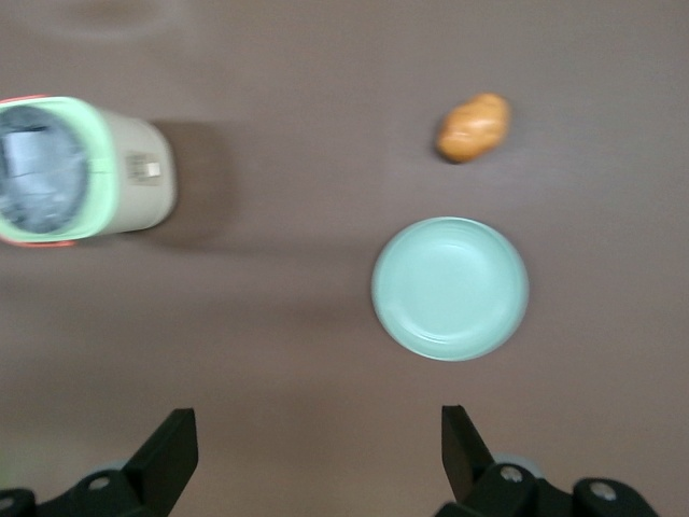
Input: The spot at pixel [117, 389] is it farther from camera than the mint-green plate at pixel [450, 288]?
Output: Yes
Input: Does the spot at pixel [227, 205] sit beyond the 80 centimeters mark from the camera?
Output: No
